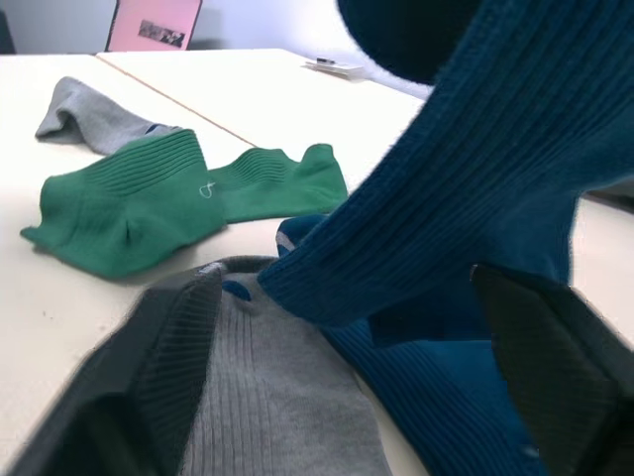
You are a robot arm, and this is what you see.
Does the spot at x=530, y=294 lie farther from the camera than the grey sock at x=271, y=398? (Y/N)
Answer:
N
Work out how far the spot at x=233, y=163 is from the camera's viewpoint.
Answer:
The z-distance from the camera to the spot at x=233, y=163 is 32.4 centimetres.
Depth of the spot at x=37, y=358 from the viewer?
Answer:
The camera sees the spot at x=37, y=358 at a depth of 16.1 centimetres.
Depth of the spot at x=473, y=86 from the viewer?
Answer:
Looking through the camera, the spot at x=473, y=86 is about 6.2 centimetres away.
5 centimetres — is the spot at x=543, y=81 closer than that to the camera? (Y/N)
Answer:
N
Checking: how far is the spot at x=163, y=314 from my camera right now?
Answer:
The distance between the camera and the spot at x=163, y=314 comes out to 6.7 centimetres.
